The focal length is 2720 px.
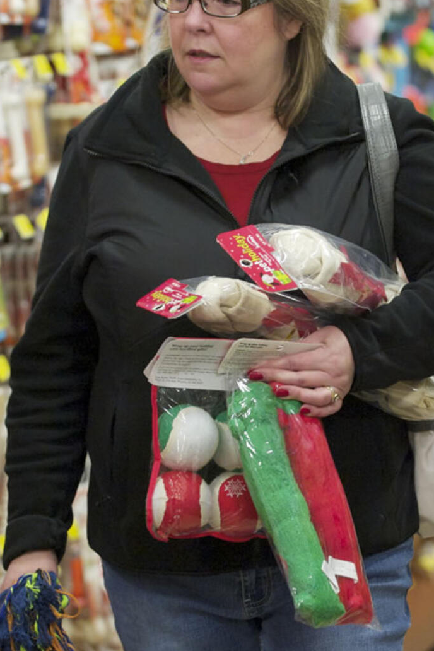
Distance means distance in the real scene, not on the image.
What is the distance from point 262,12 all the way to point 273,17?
39 mm

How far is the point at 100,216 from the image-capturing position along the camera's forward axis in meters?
3.12

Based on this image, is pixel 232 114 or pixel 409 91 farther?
pixel 409 91

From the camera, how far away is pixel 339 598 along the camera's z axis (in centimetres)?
293

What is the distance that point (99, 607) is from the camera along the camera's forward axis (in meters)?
5.46

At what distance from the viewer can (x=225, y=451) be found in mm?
3013

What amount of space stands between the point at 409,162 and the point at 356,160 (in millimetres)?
63

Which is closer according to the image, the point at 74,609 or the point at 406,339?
the point at 406,339

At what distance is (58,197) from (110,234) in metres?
0.15

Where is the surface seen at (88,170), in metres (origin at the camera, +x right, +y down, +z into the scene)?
(-0.15, -0.18, 3.20)

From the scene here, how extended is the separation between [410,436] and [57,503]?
1.44 feet

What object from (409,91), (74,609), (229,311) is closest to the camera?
(229,311)

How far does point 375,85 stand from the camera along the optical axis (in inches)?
126

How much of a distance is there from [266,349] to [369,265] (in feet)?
0.63

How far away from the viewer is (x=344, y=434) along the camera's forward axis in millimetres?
3108

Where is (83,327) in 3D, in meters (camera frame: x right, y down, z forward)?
(-0.16, 0.00, 3.29)

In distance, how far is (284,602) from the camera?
3.15 m

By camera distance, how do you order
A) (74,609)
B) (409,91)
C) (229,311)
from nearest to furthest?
1. (229,311)
2. (74,609)
3. (409,91)

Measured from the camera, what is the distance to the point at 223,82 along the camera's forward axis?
10.1 ft

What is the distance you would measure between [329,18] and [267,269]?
496 mm

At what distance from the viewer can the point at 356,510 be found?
10.2ft

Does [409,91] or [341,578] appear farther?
[409,91]

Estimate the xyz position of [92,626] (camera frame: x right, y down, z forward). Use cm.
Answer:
(-25, 60, 542)
